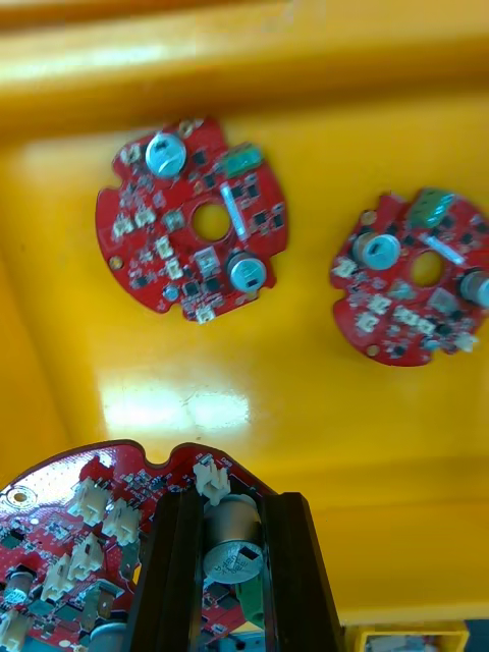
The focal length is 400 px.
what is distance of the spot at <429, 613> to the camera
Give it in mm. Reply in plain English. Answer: From the lens, the spot at <429, 613> is about 230 mm away.
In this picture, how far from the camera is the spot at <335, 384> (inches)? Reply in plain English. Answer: From the viewpoint of this photo, the spot at <335, 384> is 9.4 in away.
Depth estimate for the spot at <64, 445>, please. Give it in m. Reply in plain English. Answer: In camera coordinates, the spot at <64, 445> has a depth of 0.251 m.
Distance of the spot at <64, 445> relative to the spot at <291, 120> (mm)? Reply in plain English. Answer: The 3D distance between the spot at <291, 120> and the spot at <64, 445> comes to 227 mm.
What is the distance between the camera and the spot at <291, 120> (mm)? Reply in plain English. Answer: The camera is separated from the spot at <291, 120> by 180 mm.
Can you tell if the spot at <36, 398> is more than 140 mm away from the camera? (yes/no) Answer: yes
